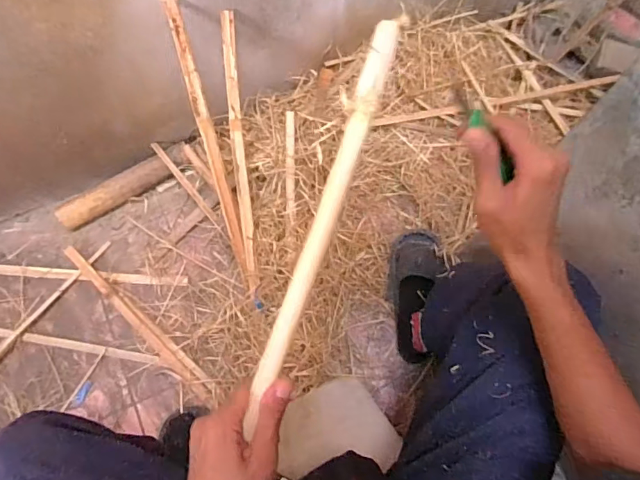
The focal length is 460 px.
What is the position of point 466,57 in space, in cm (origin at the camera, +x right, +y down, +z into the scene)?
(36.7, -45.9, 114.8)

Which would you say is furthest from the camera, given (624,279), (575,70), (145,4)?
(575,70)

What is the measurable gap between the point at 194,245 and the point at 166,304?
0.502 feet

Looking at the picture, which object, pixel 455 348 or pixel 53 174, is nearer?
pixel 455 348

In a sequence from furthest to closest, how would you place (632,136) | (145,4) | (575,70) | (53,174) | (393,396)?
1. (575,70)
2. (53,174)
3. (393,396)
4. (145,4)
5. (632,136)

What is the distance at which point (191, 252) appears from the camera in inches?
43.23

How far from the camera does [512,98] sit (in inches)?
45.89

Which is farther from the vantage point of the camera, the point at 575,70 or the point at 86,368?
the point at 575,70

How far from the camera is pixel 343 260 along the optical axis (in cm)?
102.8

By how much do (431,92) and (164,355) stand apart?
0.885m

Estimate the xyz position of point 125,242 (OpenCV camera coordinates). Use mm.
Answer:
(-472, 6, 1113)

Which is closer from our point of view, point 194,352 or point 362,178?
point 194,352

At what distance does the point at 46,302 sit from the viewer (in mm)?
1060

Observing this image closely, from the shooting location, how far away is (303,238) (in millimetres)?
1014

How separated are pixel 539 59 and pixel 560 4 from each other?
19.0 cm

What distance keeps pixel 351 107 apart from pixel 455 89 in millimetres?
267

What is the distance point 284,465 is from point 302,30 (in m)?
0.899

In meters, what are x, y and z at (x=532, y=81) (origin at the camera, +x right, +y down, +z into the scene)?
(0.554, -0.413, 1.190)

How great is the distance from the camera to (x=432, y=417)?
0.582 m

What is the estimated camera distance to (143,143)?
3.670 ft

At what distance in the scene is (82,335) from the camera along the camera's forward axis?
1038 mm

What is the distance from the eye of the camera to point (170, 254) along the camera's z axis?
109.4 cm

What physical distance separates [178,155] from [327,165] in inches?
14.35
